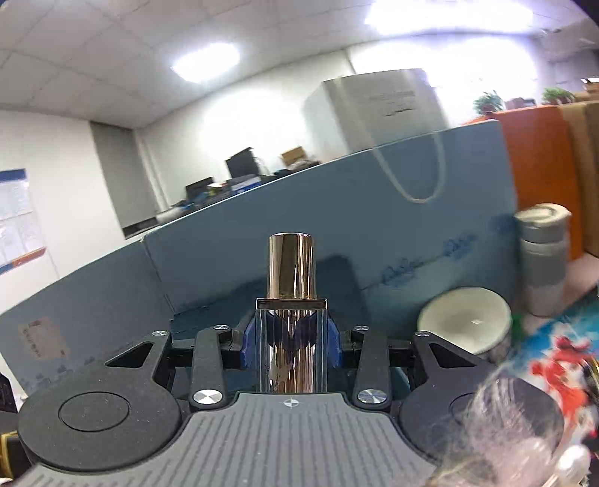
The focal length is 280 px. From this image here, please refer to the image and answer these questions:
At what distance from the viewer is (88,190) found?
2.357 metres

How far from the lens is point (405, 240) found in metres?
0.281

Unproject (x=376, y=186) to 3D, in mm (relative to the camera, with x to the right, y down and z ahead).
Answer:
(88, -63, 268)

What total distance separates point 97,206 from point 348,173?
3.057m

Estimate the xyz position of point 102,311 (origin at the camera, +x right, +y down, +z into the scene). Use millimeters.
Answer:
(-248, 83, 306)

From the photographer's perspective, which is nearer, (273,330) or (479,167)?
(273,330)

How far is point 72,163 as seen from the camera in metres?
2.146

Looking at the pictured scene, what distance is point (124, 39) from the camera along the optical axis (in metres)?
1.487

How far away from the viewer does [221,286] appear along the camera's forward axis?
28.0 centimetres

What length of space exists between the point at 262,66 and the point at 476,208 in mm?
3856

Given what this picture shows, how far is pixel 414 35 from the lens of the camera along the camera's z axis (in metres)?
2.953

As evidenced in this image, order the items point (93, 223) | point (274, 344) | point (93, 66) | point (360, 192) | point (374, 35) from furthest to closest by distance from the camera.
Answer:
point (374, 35), point (93, 223), point (93, 66), point (360, 192), point (274, 344)

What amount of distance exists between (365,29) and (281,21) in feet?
4.239

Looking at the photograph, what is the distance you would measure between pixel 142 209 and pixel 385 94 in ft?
12.092

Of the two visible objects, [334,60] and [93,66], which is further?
[334,60]

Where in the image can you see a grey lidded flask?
(543,259)

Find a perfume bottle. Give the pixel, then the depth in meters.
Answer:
(290, 318), 0.113 meters

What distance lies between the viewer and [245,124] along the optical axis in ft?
11.598

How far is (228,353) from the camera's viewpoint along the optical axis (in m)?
0.089
